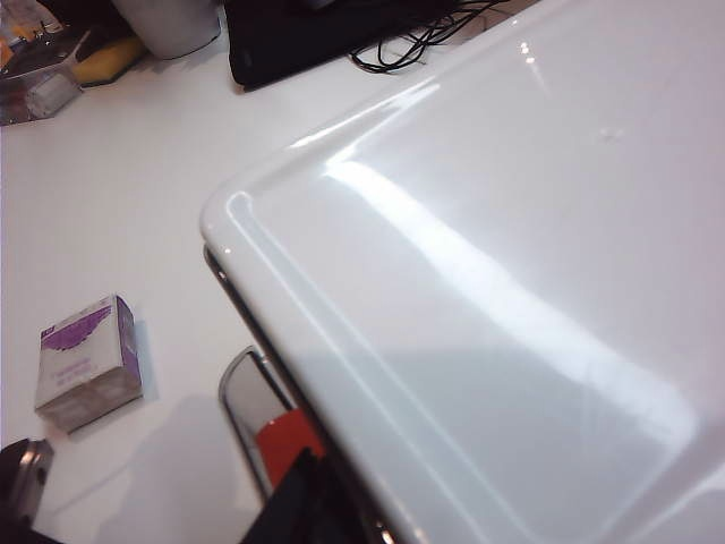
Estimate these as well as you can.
**which is nearer, the surface at column 20, row 312 or the surface at column 290, row 484
Format: JSON**
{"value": "surface at column 290, row 484"}

**Kindly provide the distance between the surface at column 296, row 36 and the surface at column 290, row 484. [cm] Format: JSON**
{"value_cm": 63.5}

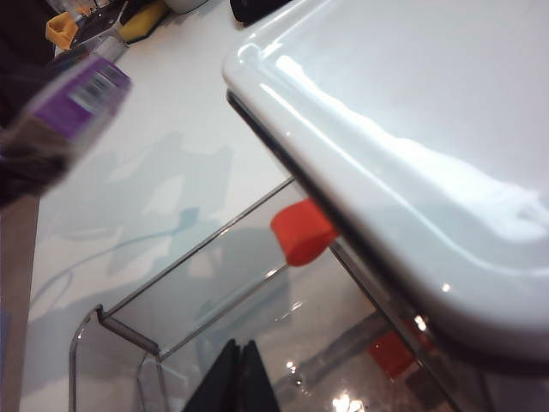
**which is nearer, the surface at column 143, row 239 or the surface at column 323, row 269
Format: JSON**
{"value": "surface at column 323, row 269"}

**Kindly provide the distance between the surface at column 143, row 239 and the surface at column 271, row 177. [cm] Format: JSON**
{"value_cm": 13.7}

